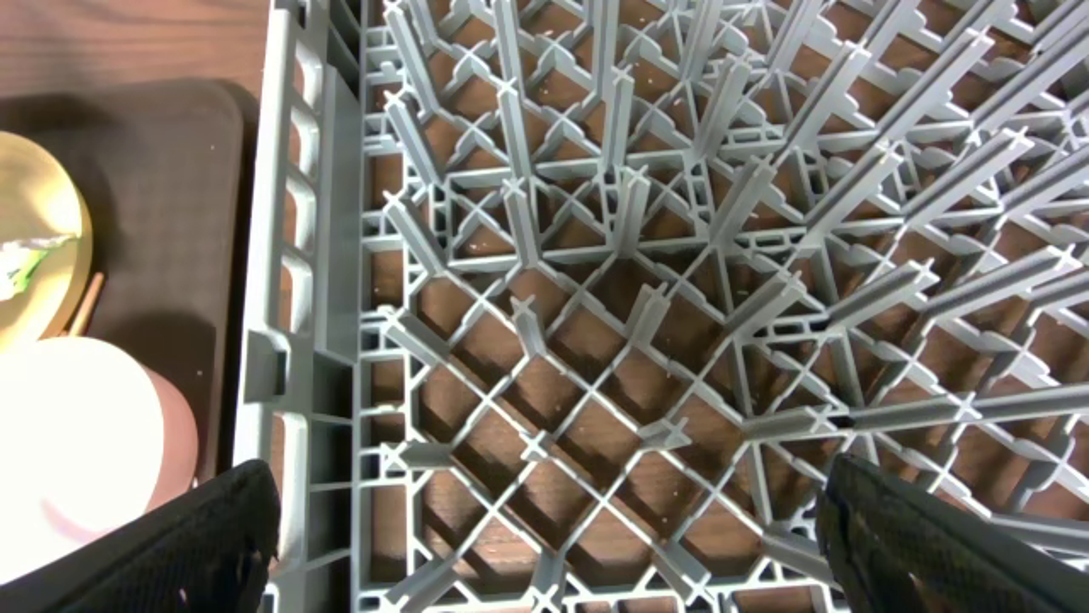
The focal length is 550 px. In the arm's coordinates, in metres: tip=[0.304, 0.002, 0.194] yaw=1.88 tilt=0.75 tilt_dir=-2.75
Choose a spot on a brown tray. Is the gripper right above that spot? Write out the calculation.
Brown tray: at (145, 143)
Going straight down, the gripper lands at: (567, 494)
Offset right in the picture ≈ -0.278 m
Offset up in the picture ≈ 0.215 m
Picture right, in the arm's axes = (cos(yaw), sin(yaw)) = (cos(1.88), sin(1.88)) = (-0.304, 0.953)
Picture up, in the arm's axes = (-sin(yaw), cos(yaw)) = (-0.953, -0.304)
Move = offset right * picture right + offset up * picture up = -0.278 * (-0.304, 0.953) + 0.215 * (-0.953, -0.304) = (-0.120, -0.330) m
Goal = tip + move = (0.304, 0.002) + (-0.120, -0.330) = (0.184, -0.328) m
Length of the move = sqrt((-0.120)^2 + (-0.330)^2) = 0.351 m
Lined up (within 0.02 m)? 0.351 >= 0.02, so no
